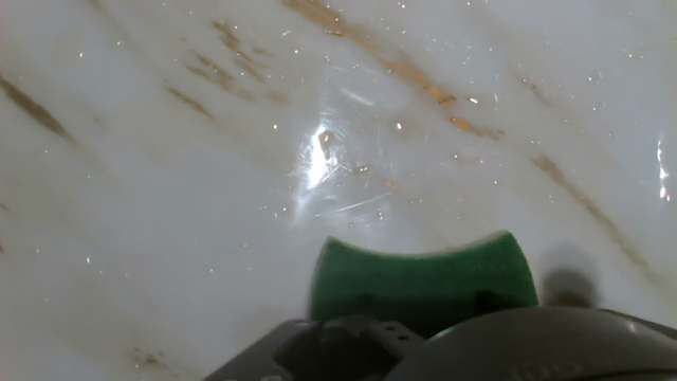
Q1. What distance separates the surface at (x=348, y=115) from the camera in mm?
A1. 238 millimetres.

Q2. What's the spatial distance between the surface at (x=582, y=267) and the surface at (x=162, y=221) in mm?
A2. 205 millimetres.

Q3. What depth would a depth sensor at the camera report for the surface at (x=232, y=246) in mm?
A3. 232 millimetres.

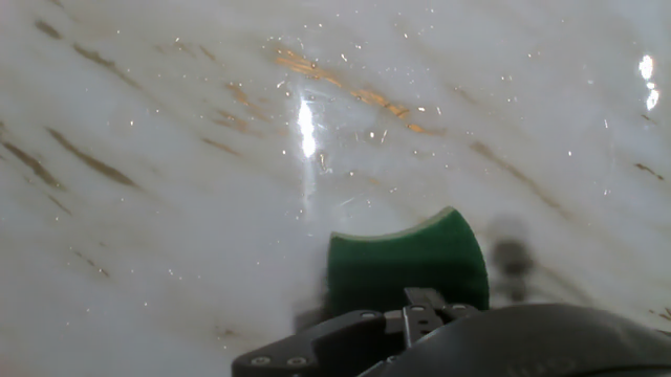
Q4. What distance separates the surface at (x=112, y=267) from the camera in mm?
A4. 320 millimetres.

Q5. What's the spatial distance between the surface at (x=130, y=245) and the surface at (x=112, y=267) in mm?
A5. 19 millimetres.

Q6. What depth would a depth sensor at the camera report for the surface at (x=193, y=82) in mm?
A6. 323 millimetres.

